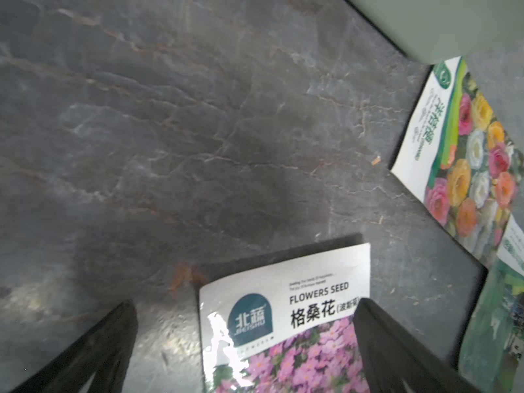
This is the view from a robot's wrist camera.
(1) Is the rose packet at 459,165 less than 16 centimetres from where the fingers end? Reply YES or NO.
Solution: NO
(2) Find the offset of the pink-banded packet at 278,337 from the fingertip point, expressed in the gripper frame. I need it in centimeters.
Solution: right 2.0 centimetres, down 3.6 centimetres and forward 1.3 centimetres
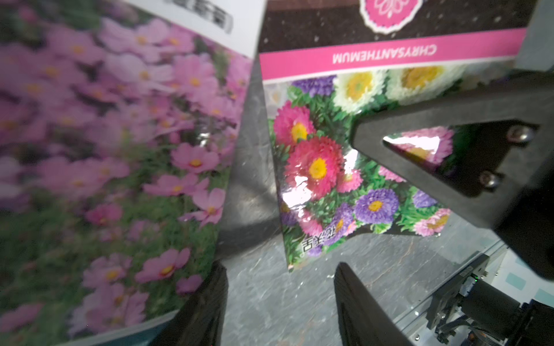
(3) Is the chrysanthemum seed packet at 374,56 less than 20 centimetres from where the fingers end? Reply YES or NO.
Solution: YES
